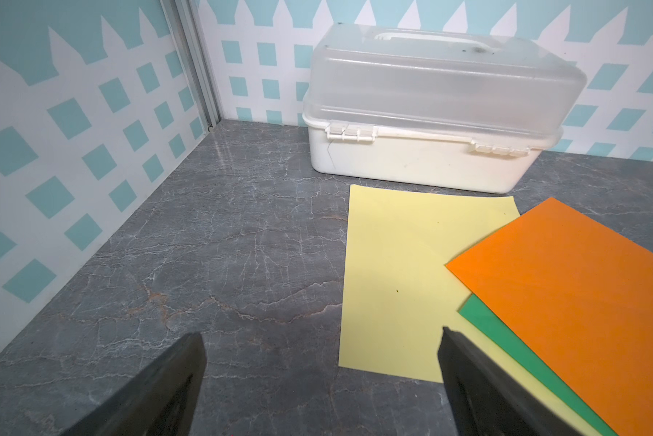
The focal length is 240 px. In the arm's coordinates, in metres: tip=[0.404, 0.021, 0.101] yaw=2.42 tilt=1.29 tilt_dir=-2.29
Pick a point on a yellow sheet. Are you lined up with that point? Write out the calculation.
Yellow sheet: at (399, 271)
Going straight down, the gripper lands at: (317, 405)
Error right in the image: about 0.075 m
Error up in the image: about 0.092 m
Image right, in the arm's axes = (cos(yaw), sin(yaw)) = (cos(2.42), sin(2.42)) = (-0.751, 0.661)
Image up, in the arm's axes = (-sin(yaw), cos(yaw)) = (-0.661, -0.751)
Move = error right * image right + error up * image up = 0.075 * (-0.751, 0.661) + 0.092 * (-0.661, -0.751) = (-0.117, -0.020) m
Target = tip + move = (0.404, 0.021) + (-0.117, -0.020) = (0.287, 0.001) m
Length of the move = sqrt((-0.117)^2 + (-0.020)^2) = 0.119 m
Lined up (within 0.02 m)? 0.119 >= 0.02, so no
